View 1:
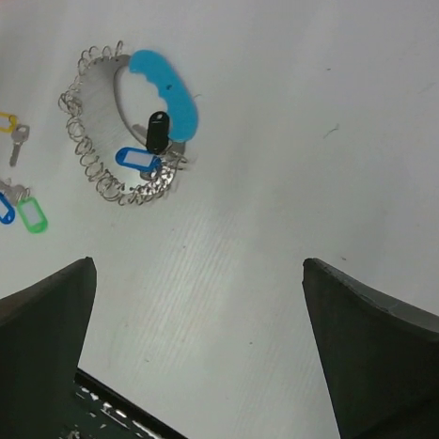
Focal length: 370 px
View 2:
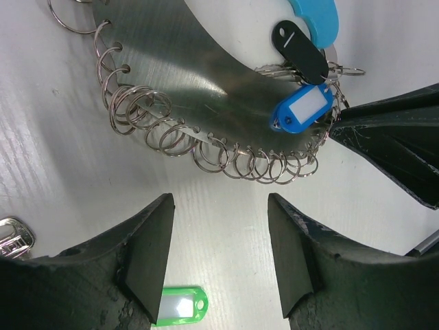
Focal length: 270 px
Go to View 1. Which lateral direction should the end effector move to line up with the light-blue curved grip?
Left.
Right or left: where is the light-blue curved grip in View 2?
Right.
